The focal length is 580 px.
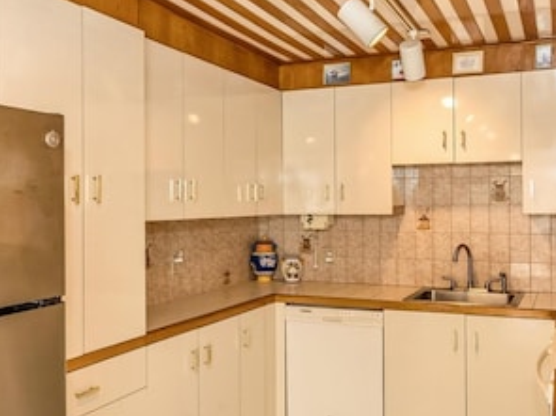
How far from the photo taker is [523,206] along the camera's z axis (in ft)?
10.5

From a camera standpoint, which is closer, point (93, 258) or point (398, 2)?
point (93, 258)

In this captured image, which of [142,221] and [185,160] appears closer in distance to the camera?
[142,221]

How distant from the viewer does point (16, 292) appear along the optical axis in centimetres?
158

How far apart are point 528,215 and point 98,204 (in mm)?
2427

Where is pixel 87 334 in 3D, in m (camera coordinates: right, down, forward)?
(-0.67, 0.45, 2.13)

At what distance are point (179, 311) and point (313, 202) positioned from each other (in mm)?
1184

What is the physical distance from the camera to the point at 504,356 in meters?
2.89

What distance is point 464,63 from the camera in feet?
10.8

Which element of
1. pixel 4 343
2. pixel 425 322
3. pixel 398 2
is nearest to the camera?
pixel 4 343

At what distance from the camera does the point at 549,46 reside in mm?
3123

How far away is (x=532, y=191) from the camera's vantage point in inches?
122

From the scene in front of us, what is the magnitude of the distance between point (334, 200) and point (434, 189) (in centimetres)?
64

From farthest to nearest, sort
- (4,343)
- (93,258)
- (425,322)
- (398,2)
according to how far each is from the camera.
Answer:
(425,322) > (398,2) > (93,258) > (4,343)

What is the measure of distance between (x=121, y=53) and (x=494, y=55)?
2.09 meters

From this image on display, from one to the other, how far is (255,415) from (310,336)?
1.76 feet

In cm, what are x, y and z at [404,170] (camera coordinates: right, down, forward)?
(83, -24, 371)

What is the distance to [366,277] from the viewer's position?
12.5 ft

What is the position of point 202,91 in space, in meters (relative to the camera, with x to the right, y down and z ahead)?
(-0.38, -0.61, 3.09)

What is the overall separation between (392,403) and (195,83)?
6.70 feet

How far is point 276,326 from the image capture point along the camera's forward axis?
3.48 m

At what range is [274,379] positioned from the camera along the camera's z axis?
3.48 meters

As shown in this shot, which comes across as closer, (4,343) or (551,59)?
(4,343)
